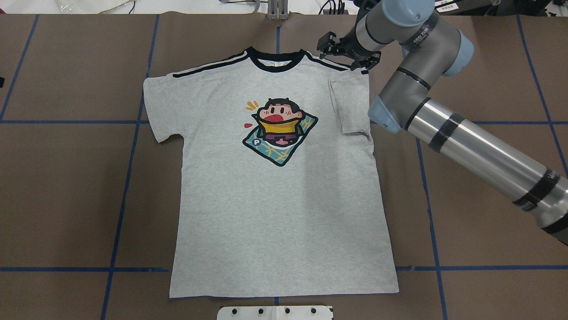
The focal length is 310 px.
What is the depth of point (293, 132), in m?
0.886
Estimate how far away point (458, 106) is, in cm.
92.9
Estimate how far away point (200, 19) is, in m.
1.028
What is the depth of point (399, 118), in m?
0.595
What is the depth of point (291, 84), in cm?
94.3
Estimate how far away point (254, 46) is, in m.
0.987
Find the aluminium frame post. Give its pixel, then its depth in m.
(277, 10), 0.992 m
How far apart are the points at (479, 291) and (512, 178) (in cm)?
38.9
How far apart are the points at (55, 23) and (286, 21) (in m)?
0.764
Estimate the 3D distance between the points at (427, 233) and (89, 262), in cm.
84.4
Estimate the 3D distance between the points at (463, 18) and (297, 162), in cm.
76.4
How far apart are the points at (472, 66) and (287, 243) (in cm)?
79.9
